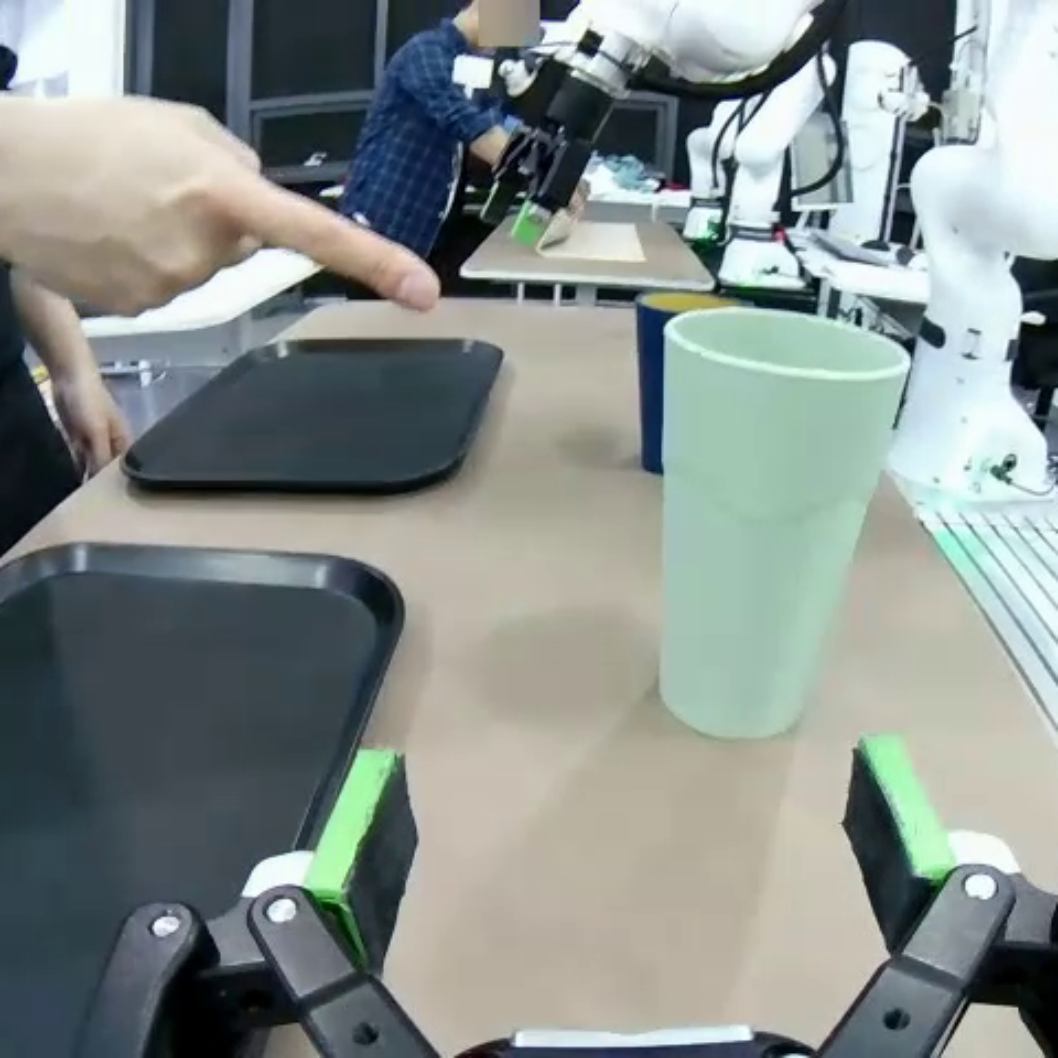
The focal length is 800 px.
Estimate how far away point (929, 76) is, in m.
3.788
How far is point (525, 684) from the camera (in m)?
0.341
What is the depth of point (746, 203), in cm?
177.8
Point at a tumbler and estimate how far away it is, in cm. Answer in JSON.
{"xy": [776, 521], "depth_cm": 26.5}
